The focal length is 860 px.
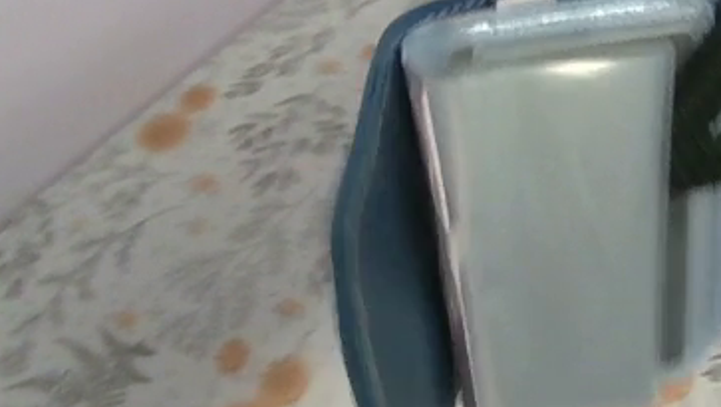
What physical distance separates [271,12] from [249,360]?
32.9 cm

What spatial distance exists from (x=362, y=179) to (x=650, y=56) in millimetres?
71

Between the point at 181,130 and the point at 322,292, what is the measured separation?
0.195m

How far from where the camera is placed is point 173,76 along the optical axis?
0.698 metres

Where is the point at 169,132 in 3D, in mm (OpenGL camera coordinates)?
(-144, 54, -663)

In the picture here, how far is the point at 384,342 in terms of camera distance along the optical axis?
0.145 metres

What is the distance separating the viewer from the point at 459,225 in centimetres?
18.9

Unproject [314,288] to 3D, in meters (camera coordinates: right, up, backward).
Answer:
(-0.028, -0.055, -0.553)

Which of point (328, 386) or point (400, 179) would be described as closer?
point (400, 179)

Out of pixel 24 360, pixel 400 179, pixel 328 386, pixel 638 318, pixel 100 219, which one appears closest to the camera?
pixel 400 179

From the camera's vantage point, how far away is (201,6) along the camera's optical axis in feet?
2.251

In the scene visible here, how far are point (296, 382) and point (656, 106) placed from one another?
0.369 m

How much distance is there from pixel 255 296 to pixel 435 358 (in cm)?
38.0

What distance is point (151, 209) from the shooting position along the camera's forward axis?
24.31 inches

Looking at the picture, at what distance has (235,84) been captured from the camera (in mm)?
686

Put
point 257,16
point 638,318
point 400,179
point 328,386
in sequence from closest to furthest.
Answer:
1. point 400,179
2. point 638,318
3. point 328,386
4. point 257,16

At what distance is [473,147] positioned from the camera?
182 millimetres

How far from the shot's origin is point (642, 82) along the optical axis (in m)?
0.179

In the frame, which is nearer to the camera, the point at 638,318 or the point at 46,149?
the point at 638,318

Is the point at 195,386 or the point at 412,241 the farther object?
the point at 195,386

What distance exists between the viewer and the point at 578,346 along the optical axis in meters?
0.202

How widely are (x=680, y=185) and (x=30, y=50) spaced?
0.509m

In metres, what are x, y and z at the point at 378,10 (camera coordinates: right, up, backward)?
(0.016, 0.159, -0.714)
